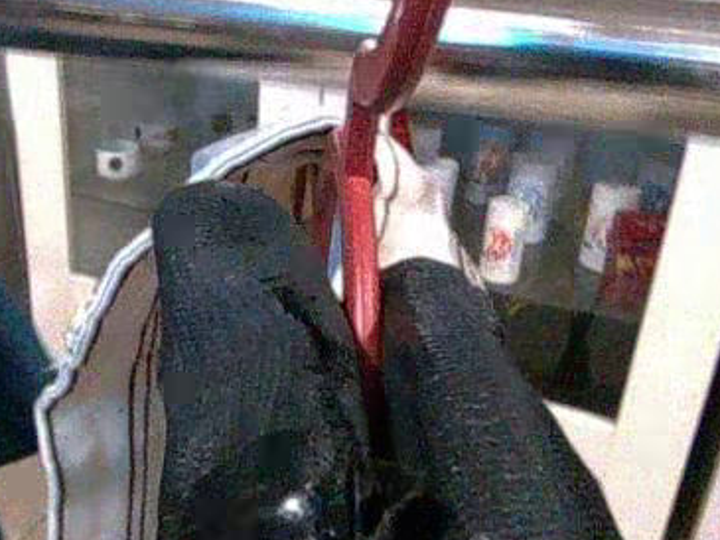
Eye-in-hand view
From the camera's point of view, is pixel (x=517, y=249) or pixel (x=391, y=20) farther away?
pixel (x=517, y=249)
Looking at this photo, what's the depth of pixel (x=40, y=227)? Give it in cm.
about 88.6 cm
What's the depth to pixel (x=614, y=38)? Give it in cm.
about 12.6 cm
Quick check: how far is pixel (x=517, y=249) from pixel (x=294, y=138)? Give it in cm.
about 68.7 cm
